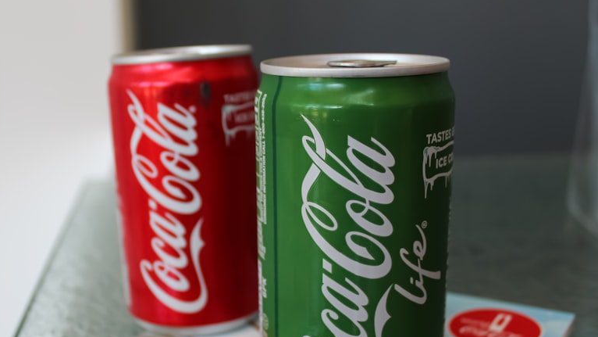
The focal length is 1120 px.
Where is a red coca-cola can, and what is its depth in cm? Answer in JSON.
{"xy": [186, 185], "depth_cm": 38.8}
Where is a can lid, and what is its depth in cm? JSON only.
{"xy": [355, 65], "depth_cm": 32.3}
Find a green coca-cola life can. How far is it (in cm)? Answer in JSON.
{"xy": [352, 231], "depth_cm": 32.1}
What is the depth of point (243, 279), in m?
0.41
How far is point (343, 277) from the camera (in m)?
0.33
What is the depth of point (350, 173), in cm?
31.6
